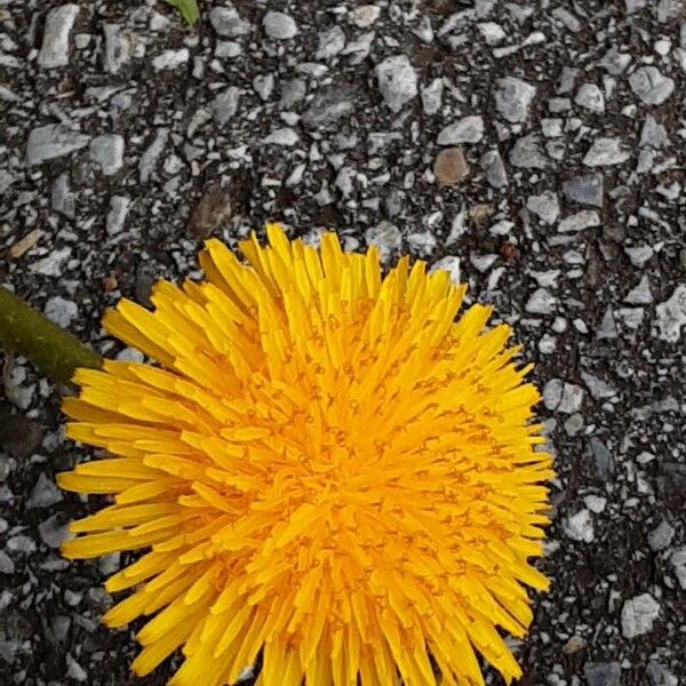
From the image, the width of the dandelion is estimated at 0.038 m.
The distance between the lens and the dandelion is 0.137 m.
